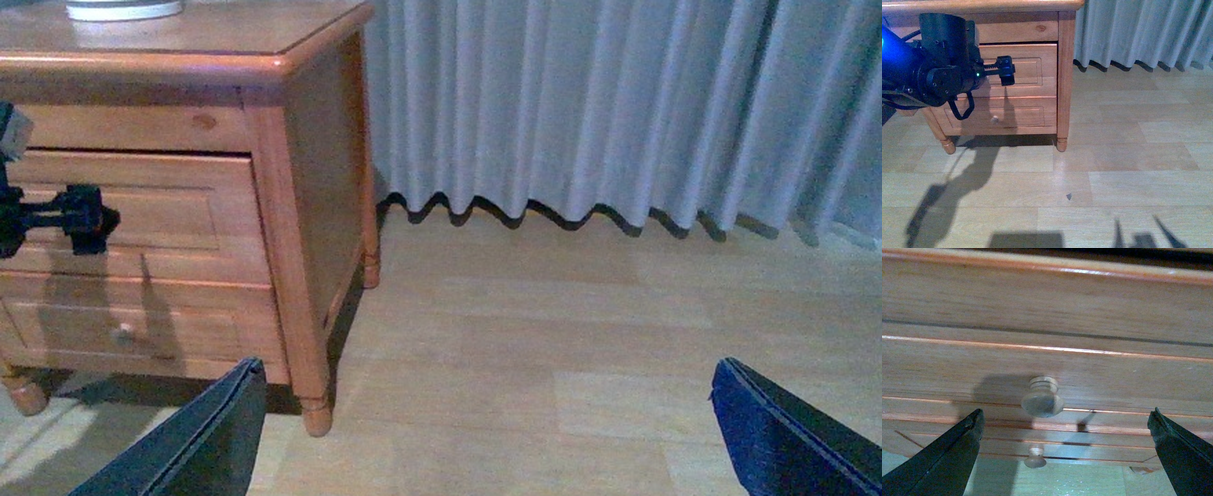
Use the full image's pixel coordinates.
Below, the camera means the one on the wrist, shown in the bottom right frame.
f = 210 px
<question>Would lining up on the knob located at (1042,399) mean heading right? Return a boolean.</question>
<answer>false</answer>
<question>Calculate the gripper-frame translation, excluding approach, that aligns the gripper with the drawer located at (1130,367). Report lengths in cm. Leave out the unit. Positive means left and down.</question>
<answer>-2.8, -2.7</answer>
